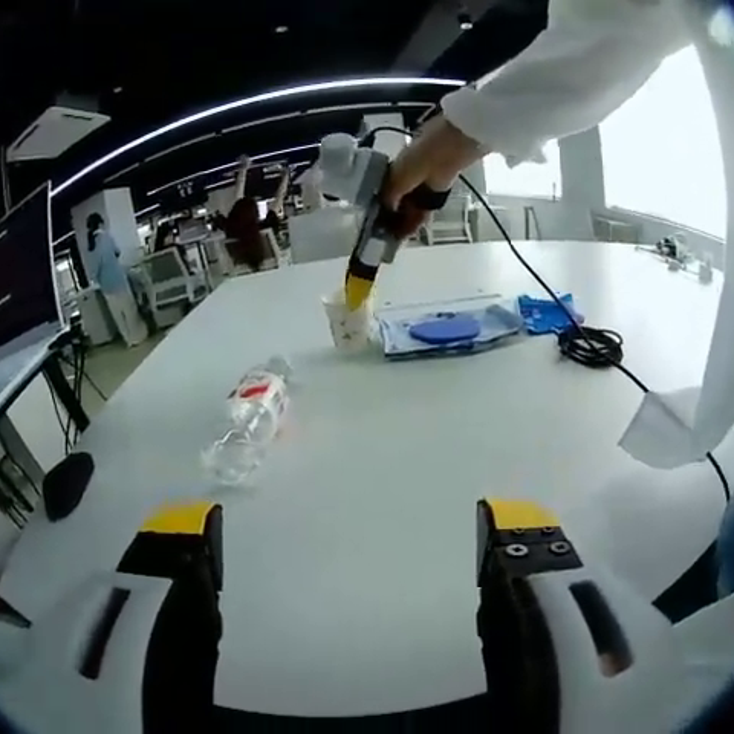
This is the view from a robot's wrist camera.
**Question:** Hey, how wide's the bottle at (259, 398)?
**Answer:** Somewhere near 53 millimetres.

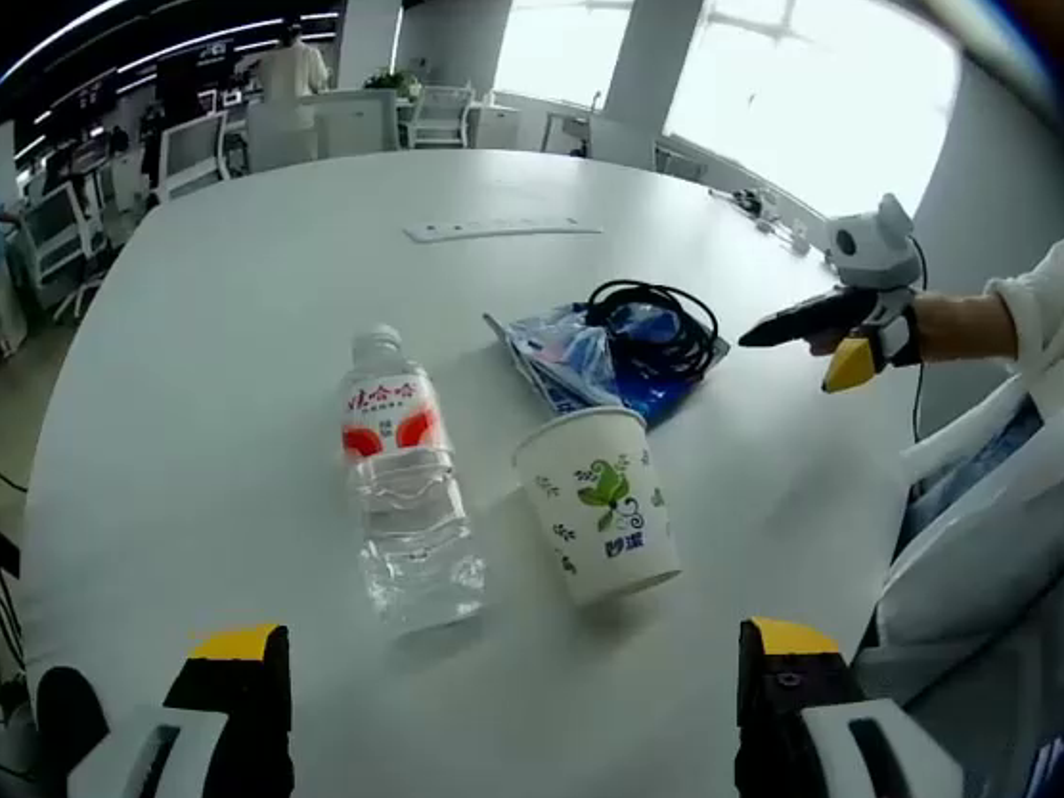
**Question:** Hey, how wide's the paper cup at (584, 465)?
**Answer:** Somewhere near 58 millimetres.

